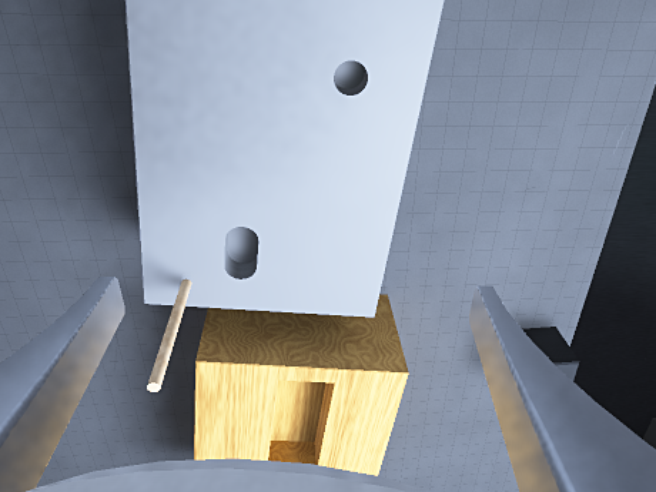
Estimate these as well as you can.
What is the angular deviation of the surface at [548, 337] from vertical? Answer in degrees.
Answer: Approximately 0°.
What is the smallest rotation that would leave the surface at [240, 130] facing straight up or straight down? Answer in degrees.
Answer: Approximately 0°.
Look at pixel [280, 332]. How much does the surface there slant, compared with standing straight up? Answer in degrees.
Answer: Approximately 0°.
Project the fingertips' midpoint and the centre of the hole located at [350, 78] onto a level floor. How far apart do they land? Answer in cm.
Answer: Approximately 3.8 centimeters.
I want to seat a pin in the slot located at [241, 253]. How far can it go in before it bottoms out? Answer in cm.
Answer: Approximately 1.2 centimeters.
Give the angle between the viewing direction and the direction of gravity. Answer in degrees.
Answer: Approximately 31°.
